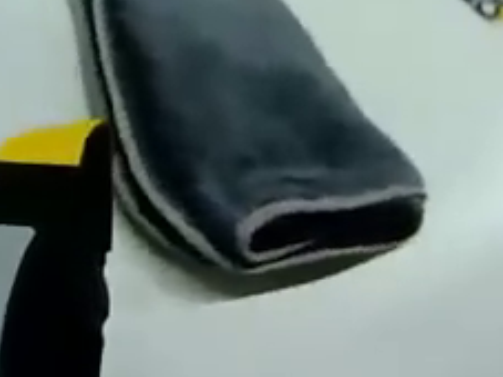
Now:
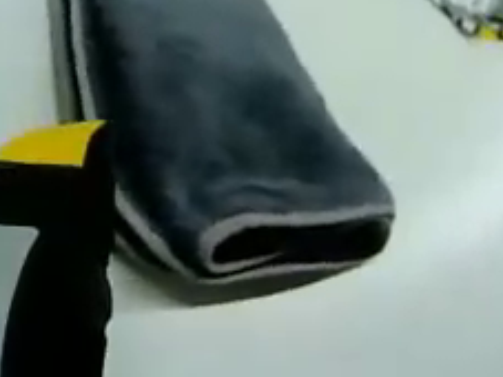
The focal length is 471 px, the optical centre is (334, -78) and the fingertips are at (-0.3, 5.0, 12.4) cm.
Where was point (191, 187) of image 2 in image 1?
[224, 181]
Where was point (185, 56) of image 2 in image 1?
[206, 59]
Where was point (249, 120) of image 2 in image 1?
[274, 115]
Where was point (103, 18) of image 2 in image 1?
[125, 30]
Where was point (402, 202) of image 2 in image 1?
[432, 183]
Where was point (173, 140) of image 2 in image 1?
[203, 138]
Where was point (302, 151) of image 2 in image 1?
[329, 140]
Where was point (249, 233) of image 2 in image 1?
[283, 221]
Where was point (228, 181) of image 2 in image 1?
[259, 173]
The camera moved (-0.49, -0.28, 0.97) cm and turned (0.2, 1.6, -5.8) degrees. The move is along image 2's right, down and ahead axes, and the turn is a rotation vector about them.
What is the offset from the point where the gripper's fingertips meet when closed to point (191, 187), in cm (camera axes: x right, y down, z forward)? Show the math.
Same point in image 1: (224, 181)
Lens distortion: too large to triangulate
Estimated depth ≈ 16.7 cm
Right of the camera ≈ -5.9 cm
Down from the camera ≈ 11.0 cm
Offset = (right, down, depth) − fingertips = (-5.9, 11.0, 16.7) − (-0.3, 5.0, 12.4) = (-5.6, 6.0, 4.3) cm
If I closed now, would that point be between the fingertips? no
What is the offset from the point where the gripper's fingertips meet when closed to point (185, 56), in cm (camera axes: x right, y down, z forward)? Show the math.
Same point in image 1: (206, 59)
Lens distortion: too large to triangulate
Estimated depth ≈ 25.3 cm
Right of the camera ≈ -8.6 cm
Down from the camera ≈ 7.7 cm
Offset = (right, down, depth) − fingertips = (-8.6, 7.7, 25.3) − (-0.3, 5.0, 12.4) = (-8.3, 2.7, 12.9) cm
If I closed now, would that point be between the fingertips? no
